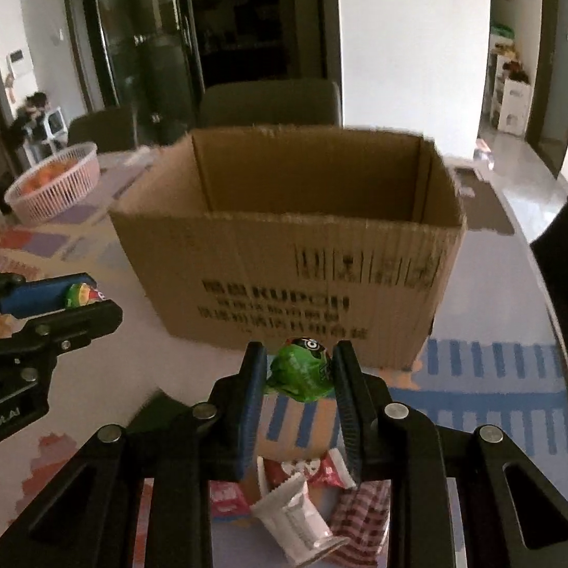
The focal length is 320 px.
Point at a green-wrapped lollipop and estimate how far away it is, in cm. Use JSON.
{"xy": [301, 368], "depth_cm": 10.9}
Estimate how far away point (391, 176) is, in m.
0.285
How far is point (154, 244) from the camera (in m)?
0.202
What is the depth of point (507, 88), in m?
2.381
